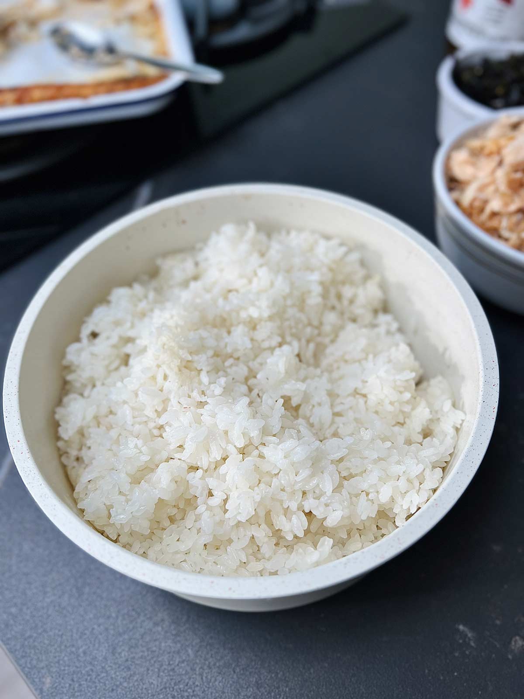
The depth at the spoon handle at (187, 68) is 815 millimetres.
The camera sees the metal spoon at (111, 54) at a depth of 843 millimetres.
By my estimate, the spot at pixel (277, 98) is 890 millimetres from the camera.
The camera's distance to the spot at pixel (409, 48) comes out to 953 millimetres.
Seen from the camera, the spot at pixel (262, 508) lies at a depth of 536 millimetres.
